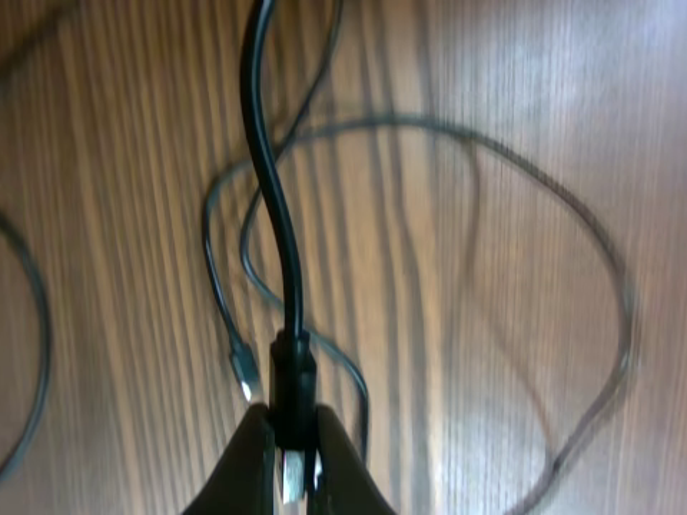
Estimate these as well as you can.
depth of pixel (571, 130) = 21.6 centimeters
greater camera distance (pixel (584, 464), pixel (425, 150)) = pixel (584, 464)
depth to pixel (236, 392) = 20.1 centimeters
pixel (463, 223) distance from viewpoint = 21.2 centimeters
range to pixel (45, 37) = 16.5 centimeters
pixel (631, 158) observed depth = 22.4 centimeters
